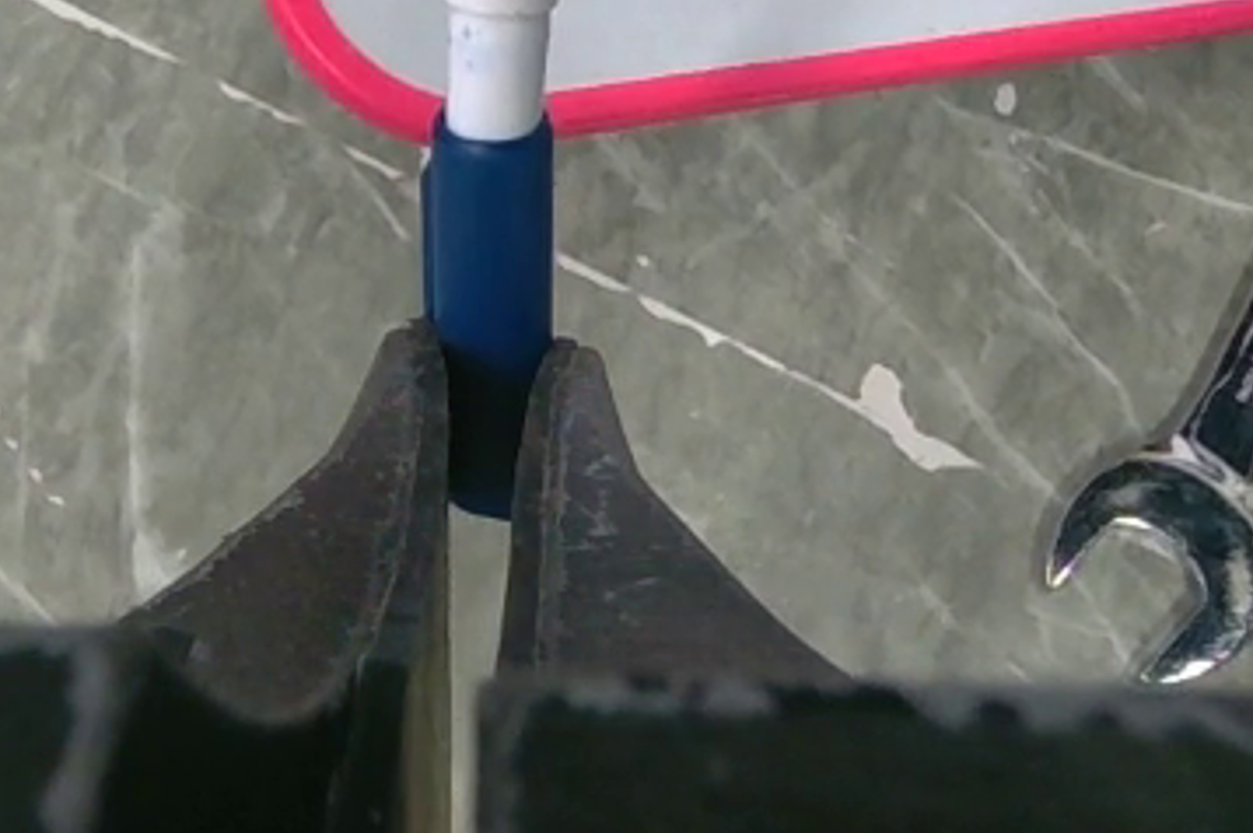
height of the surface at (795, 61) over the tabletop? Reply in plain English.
It's 140 millimeters up.
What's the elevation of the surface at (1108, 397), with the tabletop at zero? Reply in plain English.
It's 0 millimeters up.
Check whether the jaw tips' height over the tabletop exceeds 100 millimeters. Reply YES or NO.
YES
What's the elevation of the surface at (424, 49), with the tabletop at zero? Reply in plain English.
It's 172 millimeters up.
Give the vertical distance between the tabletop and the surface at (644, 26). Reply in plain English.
It's 154 millimeters up.
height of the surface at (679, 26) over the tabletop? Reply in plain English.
Its height is 150 millimeters.
